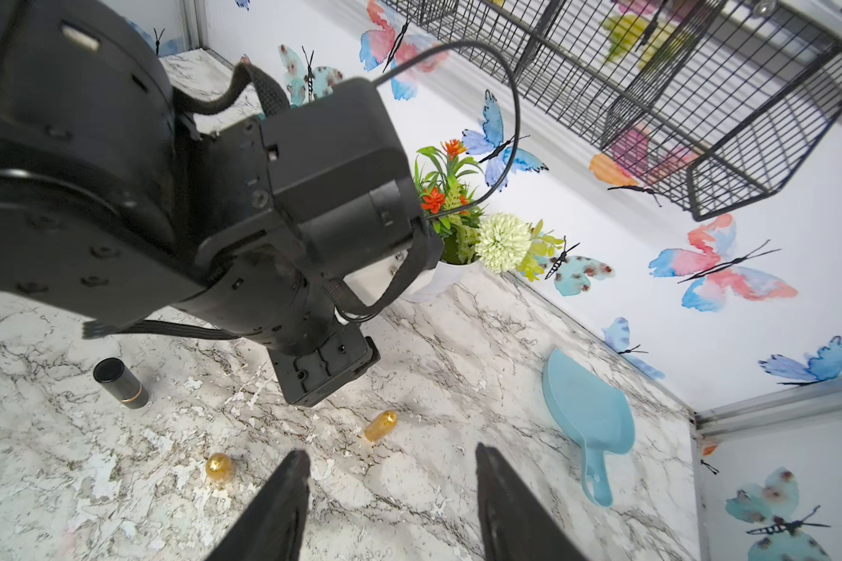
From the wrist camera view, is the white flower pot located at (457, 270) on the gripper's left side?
no
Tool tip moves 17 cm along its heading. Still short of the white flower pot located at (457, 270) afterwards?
yes
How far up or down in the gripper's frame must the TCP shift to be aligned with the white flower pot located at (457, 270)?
7.2 cm down
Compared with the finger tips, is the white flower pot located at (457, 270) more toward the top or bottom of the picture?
top
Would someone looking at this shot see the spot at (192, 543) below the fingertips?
yes
